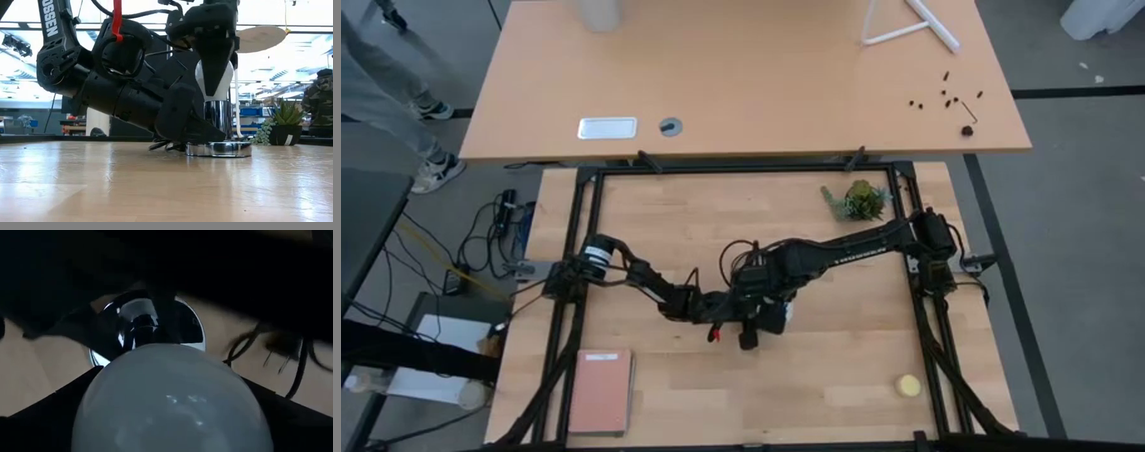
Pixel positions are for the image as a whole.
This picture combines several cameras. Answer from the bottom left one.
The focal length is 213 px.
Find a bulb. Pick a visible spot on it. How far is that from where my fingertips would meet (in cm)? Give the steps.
Where the fingertips would meet: pixel (156, 371), depth ≈ 10.9 cm
Bulb: pixel (171, 403), depth ≈ 5.8 cm
Ahead = object depth - fingertip depth = 5.8 - 10.9 = -5.1 cm
Right of the fingertips ≈ -0.1 cm
Down from the fingertips ≈ 0.0 cm
Distance = √(ahead² + right² + down²) = √((-5.1)² + (-0.1)² + 0.0²) = 5.1 cm
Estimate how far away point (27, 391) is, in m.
0.212
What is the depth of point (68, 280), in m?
0.061
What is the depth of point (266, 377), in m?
0.204
